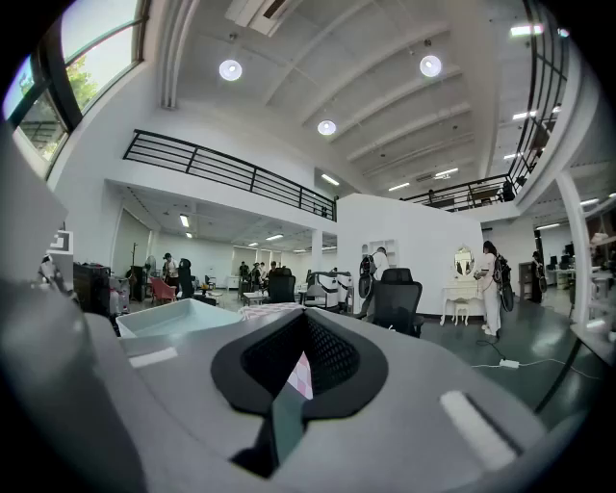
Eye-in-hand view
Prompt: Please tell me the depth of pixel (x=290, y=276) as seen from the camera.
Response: 2.78 m

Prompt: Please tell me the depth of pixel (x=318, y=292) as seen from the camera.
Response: 3.31 m

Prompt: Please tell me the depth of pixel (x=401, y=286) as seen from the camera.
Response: 1.37 m

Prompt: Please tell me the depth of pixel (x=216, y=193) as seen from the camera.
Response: 2.78 m

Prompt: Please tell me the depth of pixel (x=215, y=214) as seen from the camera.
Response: 3.86 m

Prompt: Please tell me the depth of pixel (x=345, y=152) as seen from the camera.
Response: 6.15 m

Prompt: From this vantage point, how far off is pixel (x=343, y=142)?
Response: 5.54 m

